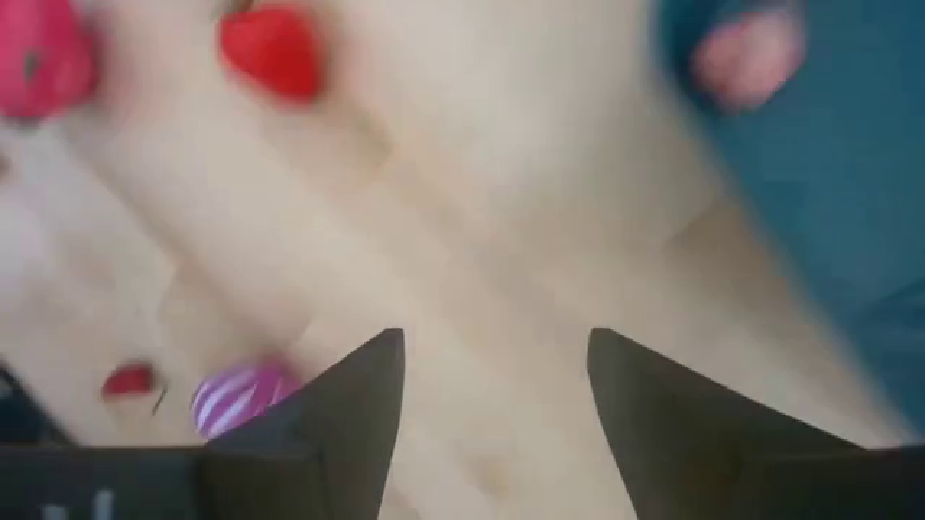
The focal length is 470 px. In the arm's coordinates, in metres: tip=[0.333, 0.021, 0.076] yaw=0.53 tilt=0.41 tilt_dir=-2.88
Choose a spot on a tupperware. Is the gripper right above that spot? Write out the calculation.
Tupperware: pixel (824, 159)
Going straight down, the gripper lands at: (568, 261)
Error right in the image: about 0.077 m
Error up in the image: about 0.041 m
Image right, in the arm's axes = (cos(yaw), sin(yaw)) = (cos(0.53), sin(0.53)) = (0.863, 0.506)
Image up, in the arm's axes = (-sin(yaw), cos(yaw)) = (-0.506, 0.863)
Move = error right * image right + error up * image up = 0.077 * (0.863, 0.506) + 0.041 * (-0.506, 0.863) = (0.046, 0.074) m
New position = tip + move = (0.333, 0.021) + (0.046, 0.074) = (0.379, 0.095) m
Distance to move = sqrt(0.046^2 + 0.074^2) = 0.087 m
Lined up (within 0.02 m)? 0.087 >= 0.02, so no
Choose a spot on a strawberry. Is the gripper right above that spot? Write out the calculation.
Strawberry: pixel (272, 52)
Going straight down, the gripper lands at: (568, 261)
Error right in the image: about -0.110 m
Error up in the image: about 0.078 m
Image right, in the arm's axes = (cos(yaw), sin(yaw)) = (cos(0.53), sin(0.53)) = (0.863, 0.506)
Image up, in the arm's axes = (-sin(yaw), cos(yaw)) = (-0.506, 0.863)
Move = error right * image right + error up * image up = -0.110 * (0.863, 0.506) + 0.078 * (-0.506, 0.863) = (-0.134, 0.012) m
New position = tip + move = (0.333, 0.021) + (-0.134, 0.012) = (0.199, 0.033) m
Distance to move = sqrt((-0.134)^2 + 0.012^2) = 0.135 m
Lined up (within 0.02 m)? 0.135 >= 0.02, so no
